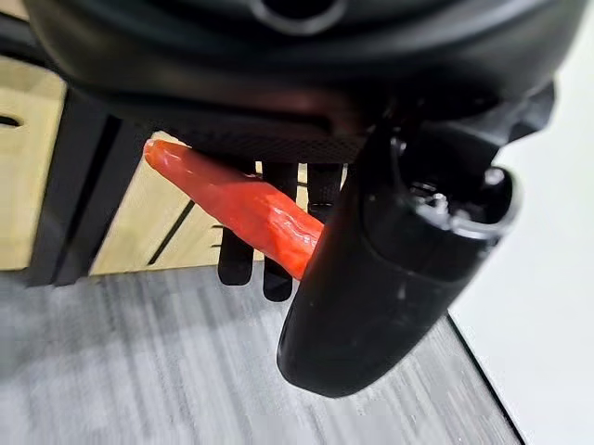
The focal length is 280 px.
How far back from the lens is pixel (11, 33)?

About 22 cm.

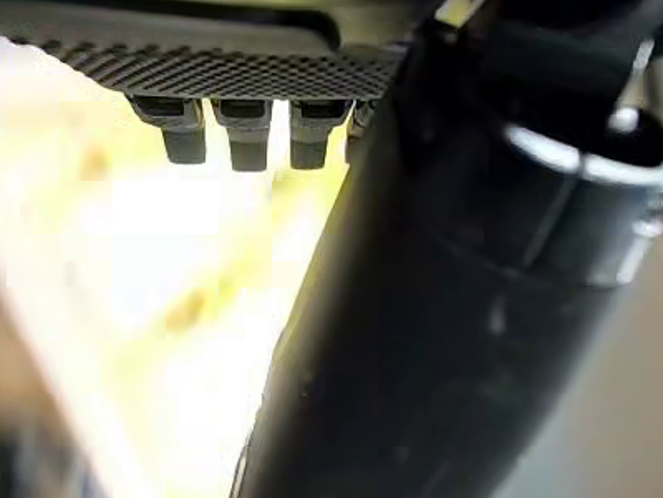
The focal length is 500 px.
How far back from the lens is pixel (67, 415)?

About 23 cm.

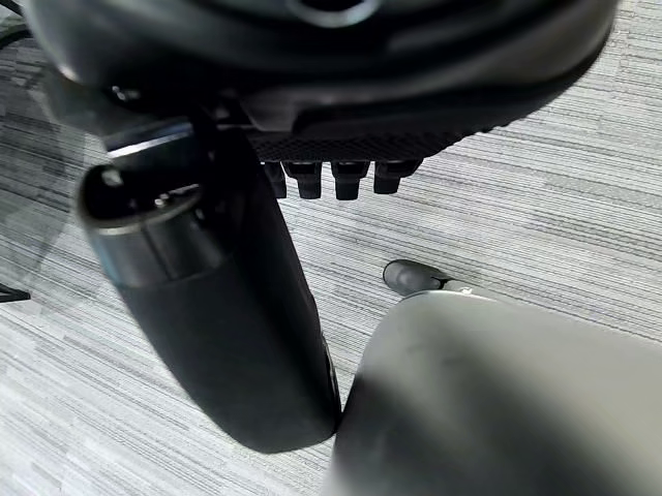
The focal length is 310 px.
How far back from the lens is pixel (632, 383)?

About 11 cm.

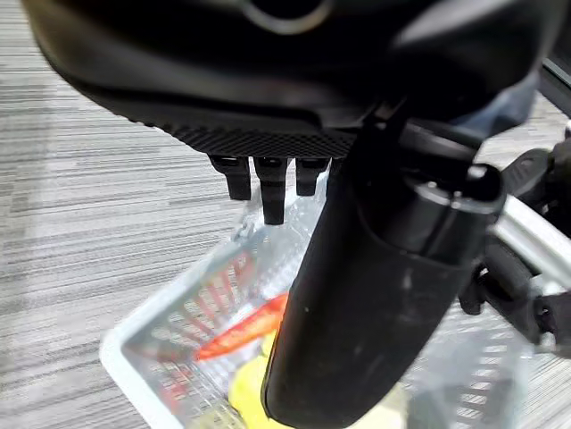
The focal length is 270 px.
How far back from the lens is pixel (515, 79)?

About 4 cm.

